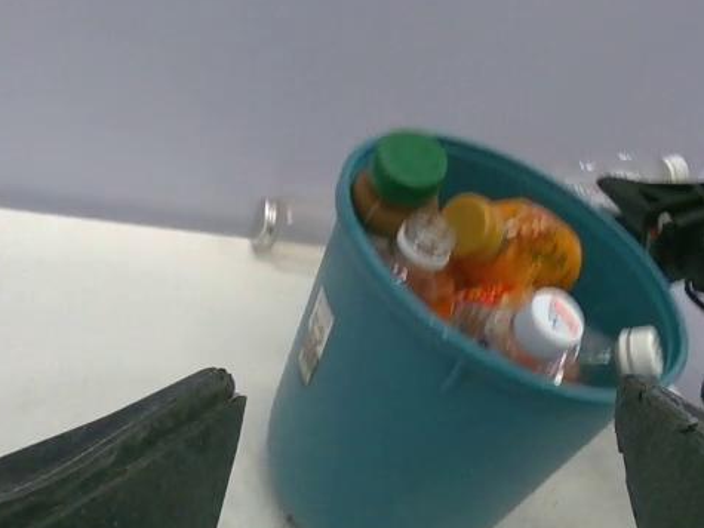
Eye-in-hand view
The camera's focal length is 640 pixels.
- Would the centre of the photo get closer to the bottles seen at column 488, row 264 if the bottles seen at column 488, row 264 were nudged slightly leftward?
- Yes
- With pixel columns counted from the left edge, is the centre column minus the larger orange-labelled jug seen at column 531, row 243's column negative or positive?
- Negative
